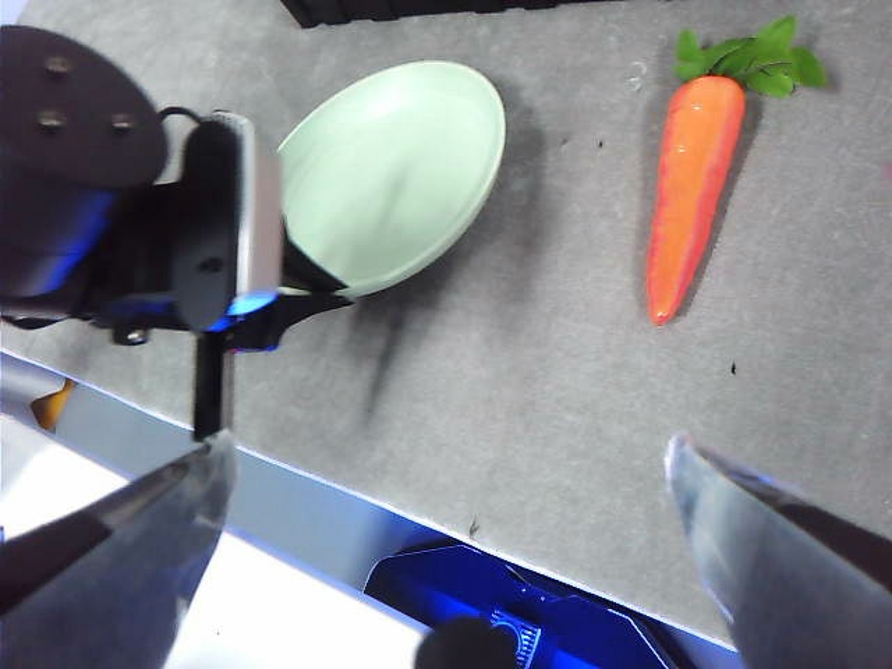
Q1. Is the green plate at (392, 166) on the gripper's right or left side?
A1. left

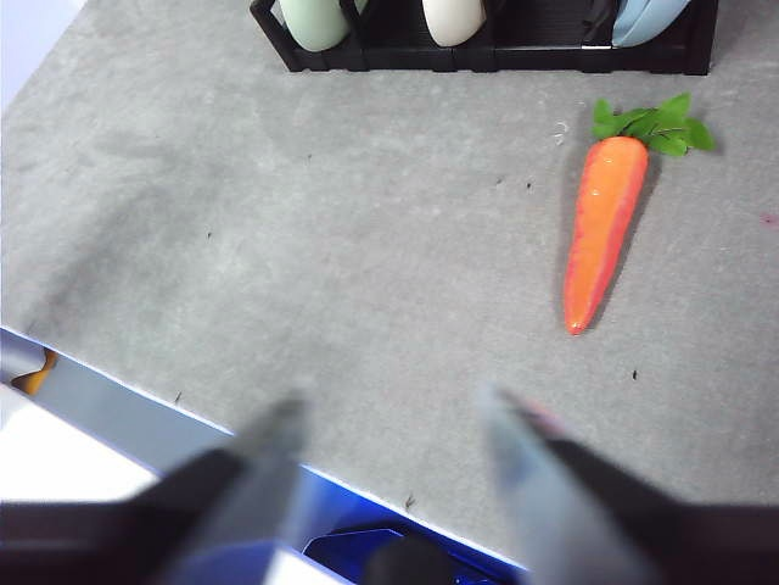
Q2. Is the rack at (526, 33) on the gripper's right or left side?
A2. right

